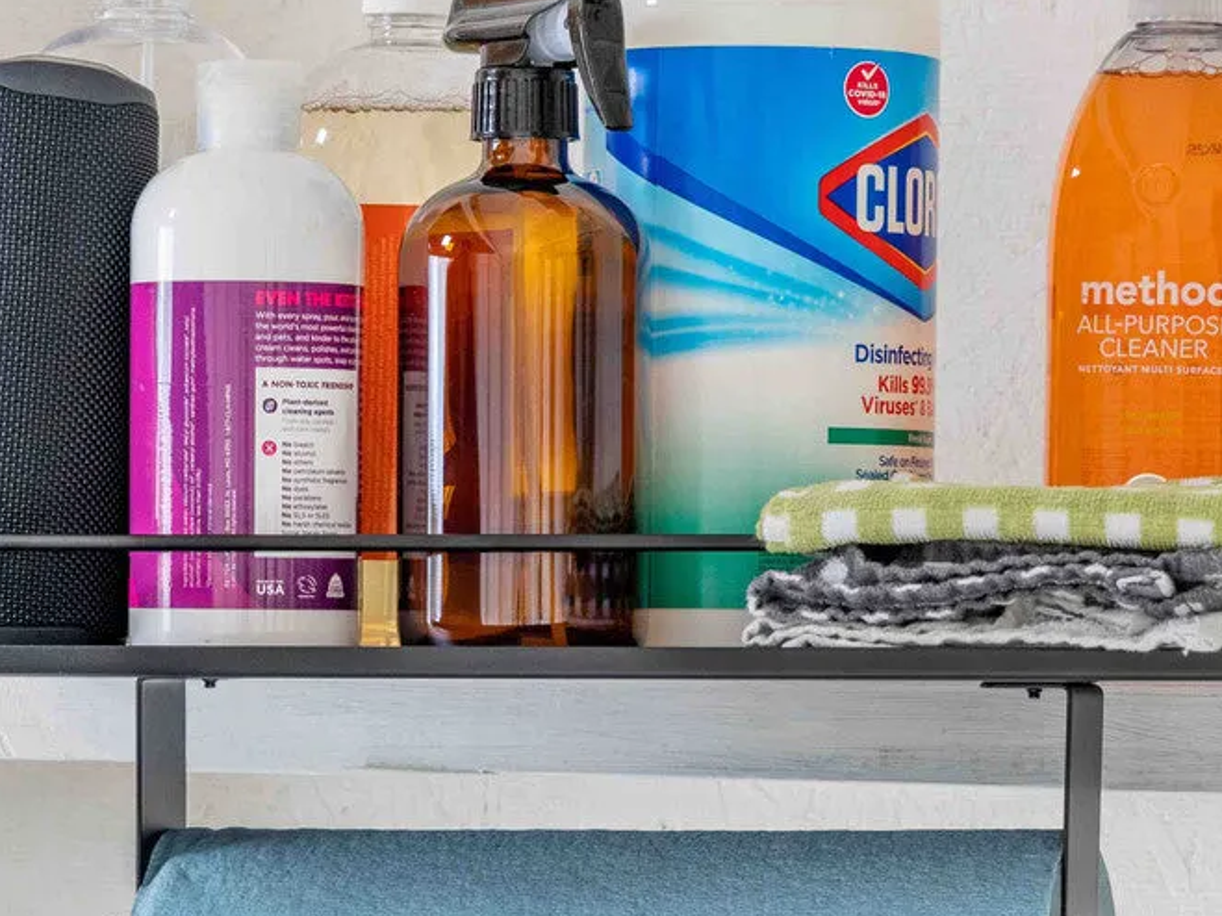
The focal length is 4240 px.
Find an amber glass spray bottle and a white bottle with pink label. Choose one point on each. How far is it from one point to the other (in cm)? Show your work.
Amber glass spray bottle: pixel (529, 314), depth ≈ 130.3 cm
White bottle with pink label: pixel (243, 377), depth ≈ 130.1 cm
Difference in the image plane ≈ 9.0 cm
Depth difference = 130.3 - 130.1 = 0.2 cm
Straight-line distance = √(difference in the image plane² + depth difference²) = √(9.0² + 0.2²) = 9.0 cm
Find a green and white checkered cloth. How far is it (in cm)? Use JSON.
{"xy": [1050, 514], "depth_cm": 120.9}
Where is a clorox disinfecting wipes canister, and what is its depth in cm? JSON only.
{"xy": [776, 245], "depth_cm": 130.2}
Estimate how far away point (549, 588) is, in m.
1.305
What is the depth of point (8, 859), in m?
1.668
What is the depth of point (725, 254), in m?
1.306
